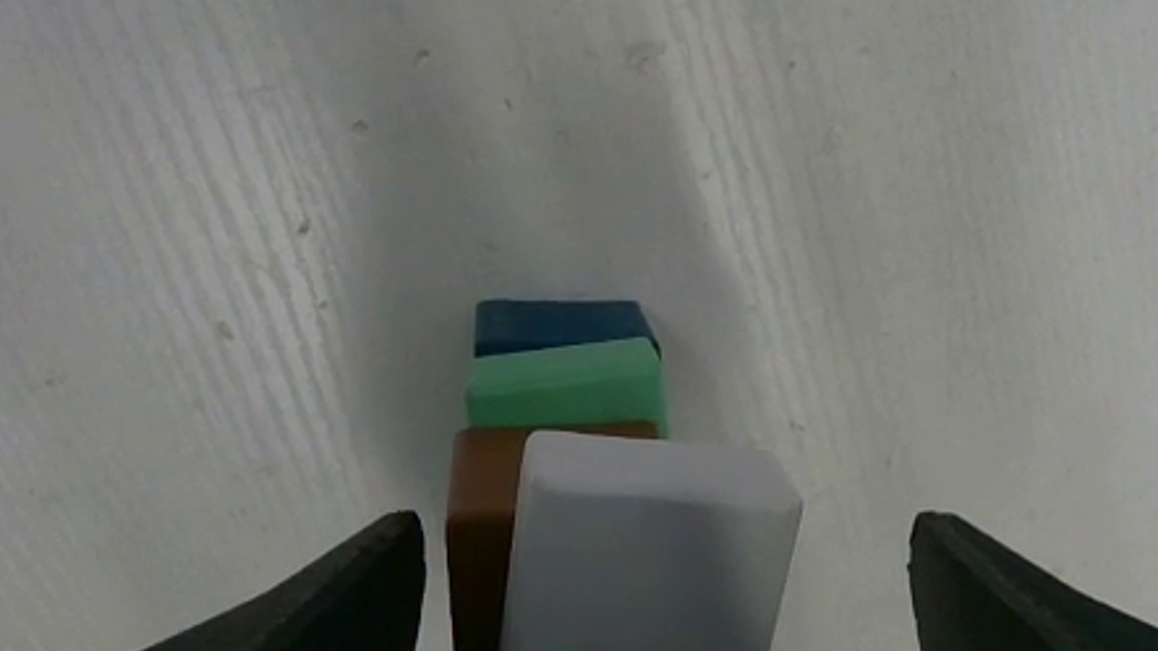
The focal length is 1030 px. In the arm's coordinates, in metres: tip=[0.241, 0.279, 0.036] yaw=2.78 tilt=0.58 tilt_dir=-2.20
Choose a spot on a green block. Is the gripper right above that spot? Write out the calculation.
Green block: pixel (589, 385)
Going straight down, the gripper lands at: (672, 513)
Offset right in the image ≈ -0.010 m
Offset up in the image ≈ 0.016 m
Image right, in the arm's axes = (cos(yaw), sin(yaw)) = (cos(2.78), sin(2.78)) = (-0.935, 0.354)
Image up, in the arm's axes = (-sin(yaw), cos(yaw)) = (-0.354, -0.935)
Move = offset right × image right + offset up × image up = -0.010 × (-0.935, 0.354) + 0.016 × (-0.354, -0.935) = (0.004, -0.019) m
New position = tip + move = (0.241, 0.279) + (0.004, -0.019) = (0.245, 0.260) m
Length of the move = √(0.004² + (-0.019)²) = 0.019 m
Lined up (within 0.02 m)? 0.019 < 0.02, so yes
